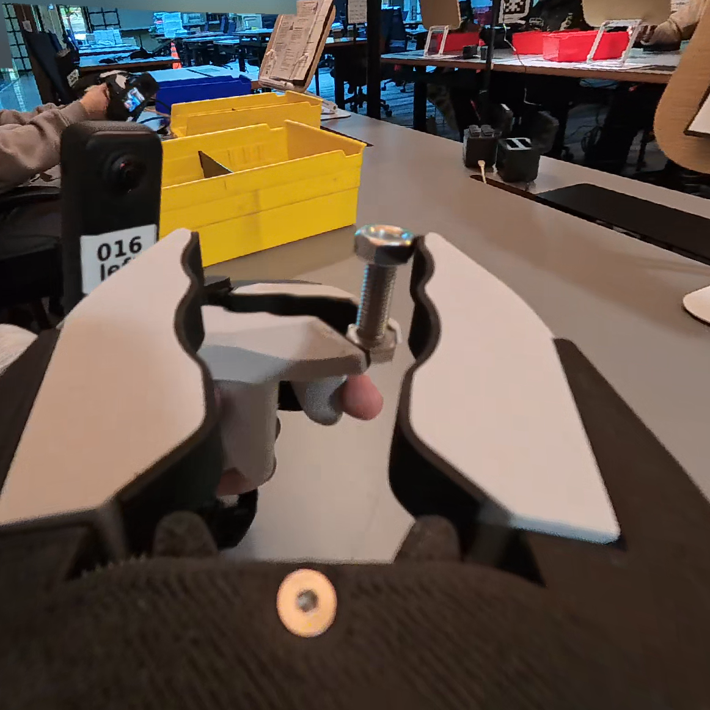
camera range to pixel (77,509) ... 2.5 in
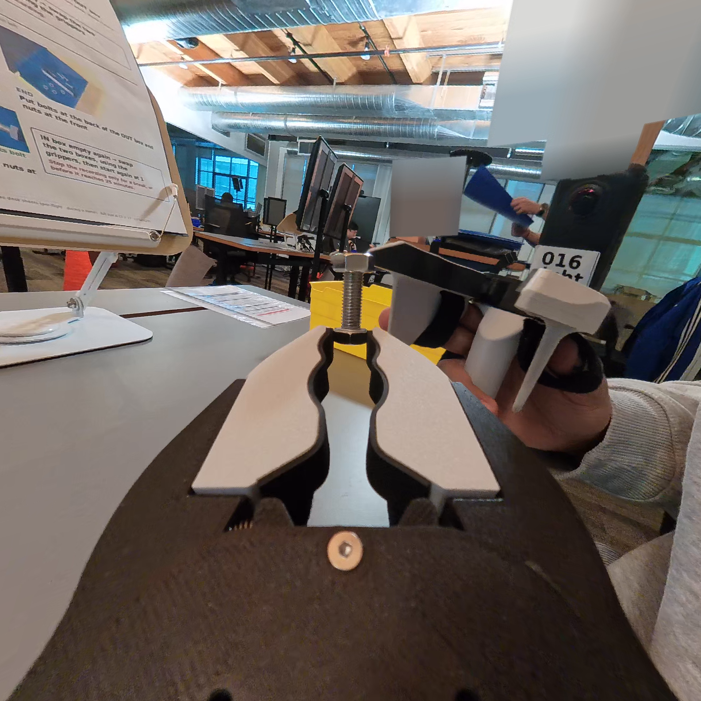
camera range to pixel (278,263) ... 102.8 in
